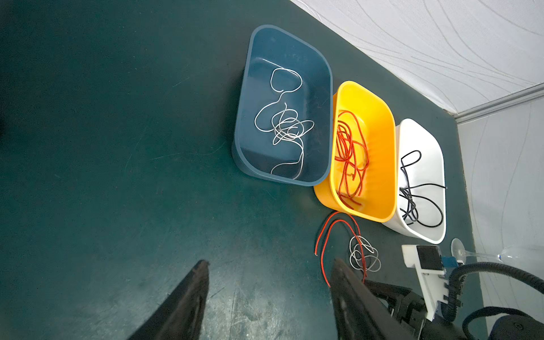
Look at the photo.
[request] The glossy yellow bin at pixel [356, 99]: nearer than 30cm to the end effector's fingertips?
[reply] no
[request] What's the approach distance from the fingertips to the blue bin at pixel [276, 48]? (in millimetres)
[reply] About 336mm, forward only.
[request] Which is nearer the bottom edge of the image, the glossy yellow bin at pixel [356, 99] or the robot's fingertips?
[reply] The robot's fingertips are closer to the bottom edge than the glossy yellow bin at pixel [356, 99].
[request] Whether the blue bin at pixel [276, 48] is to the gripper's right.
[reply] yes
